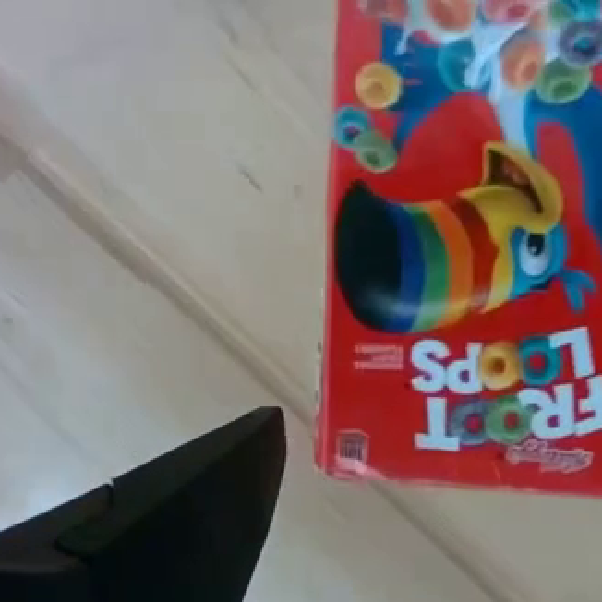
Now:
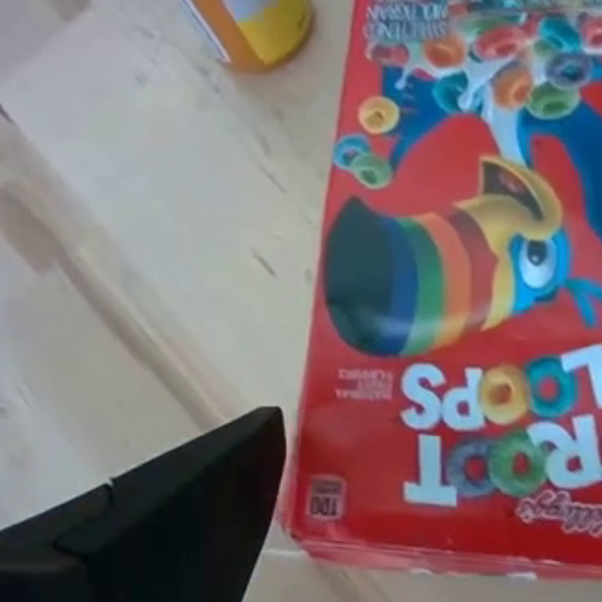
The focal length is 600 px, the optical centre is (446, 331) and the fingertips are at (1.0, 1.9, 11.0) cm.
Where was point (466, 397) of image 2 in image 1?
[467, 367]
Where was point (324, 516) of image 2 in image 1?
[351, 459]
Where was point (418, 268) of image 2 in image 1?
[424, 257]
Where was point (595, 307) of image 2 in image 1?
[583, 295]
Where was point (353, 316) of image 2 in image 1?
[366, 301]
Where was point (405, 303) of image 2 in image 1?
[413, 289]
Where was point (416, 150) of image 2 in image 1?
[419, 130]
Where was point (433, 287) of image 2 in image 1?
[438, 274]
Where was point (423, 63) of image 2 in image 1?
[426, 22]
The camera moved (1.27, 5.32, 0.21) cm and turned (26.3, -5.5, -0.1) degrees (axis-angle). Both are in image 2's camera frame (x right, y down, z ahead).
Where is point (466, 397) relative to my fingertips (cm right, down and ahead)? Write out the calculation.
Match in image 1: (467, 367)
Lens distortion: small
With the camera's turn undone = (467, 367) rotated by (-26.3, 5.5, 0.1) degrees = (533, 676)
Shift in y = 676 - 397 = 279 px
Pixels from centre = 676 - 331 = 345 px
Depth = (focal length * move down - pixels from centre * move ahead) / shift = (600 * 5.32 - 345 * 0.21) / 279 = (3192 - 72.45) / 279 = 3119.55 / 279 = 11.2 cm
Right of the camera = (x - centre x) * depth / focal length = (466 - 446) * 11.2 / 600 = 0.4 cm
Down from the camera = (y - centre y) * depth / focal length = (397 - 331) * 11.2 / 600 = 1.2 cm
Offset = (right, down, depth) - fingertips = (0.4, 1.2, 11.2) - (1.0, 1.9, 11.0) = (-0.6, -0.7, 0.2) cm
Would the fingertips close on that exact spot? yes
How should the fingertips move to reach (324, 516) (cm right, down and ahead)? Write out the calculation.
Match in image 1: (351, 459)
Lens distortion: small
With the camera's turn undone = (351, 459) rotated by (-26.3, 5.5, 0.1) degrees = (394, 801)
Shift in y = 801 - 516 = 285 px
Pixels from centre = 801 - 331 = 470 px
Depth = (focal length * move down - pixels from centre * move ahead) / shift = (600 * 5.32 - 470 * 0.21) / 285 = (3192 - 98.7) / 285 = 3093.3 / 285 = 10.9 cm
Right of the camera = (x - centre x) * depth / focal length = (324 - 446) * 10.9 / 600 = -2.2 cm
Down from the camera = (y - centre y) * depth / focal length = (516 - 331) * 10.9 / 600 = 3.4 cm
Offset = (right, down, depth) - fingertips = (-2.2, 3.4, 10.9) - (1.0, 1.9, 11.0) = (-3.2, 1.5, -0.1) cm
Would the fingertips close on that exact spot? maybe
